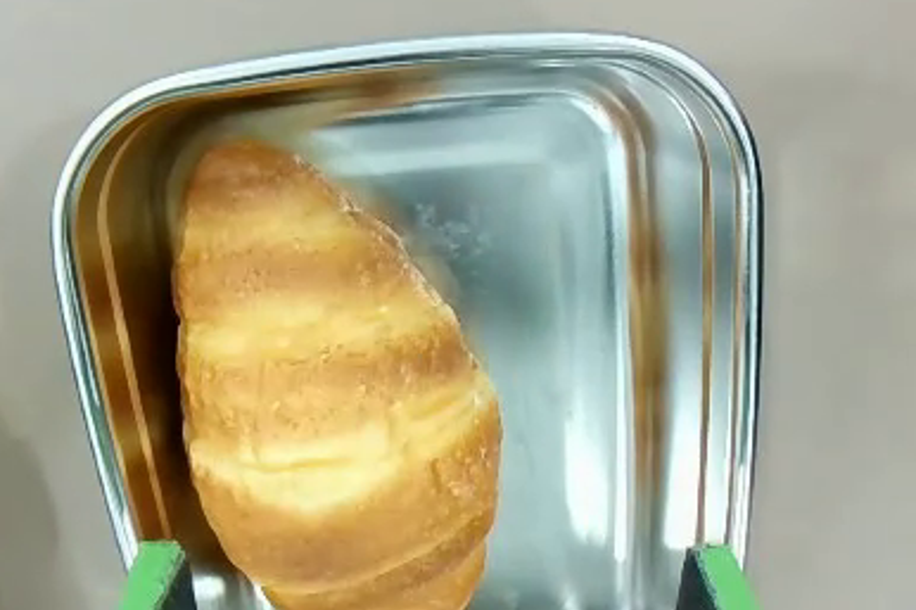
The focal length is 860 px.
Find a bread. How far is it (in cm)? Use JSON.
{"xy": [333, 411], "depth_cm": 16.4}
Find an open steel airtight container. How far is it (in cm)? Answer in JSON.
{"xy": [722, 233], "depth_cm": 15.6}
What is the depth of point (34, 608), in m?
0.230
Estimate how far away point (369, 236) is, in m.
0.176
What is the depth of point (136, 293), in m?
0.167
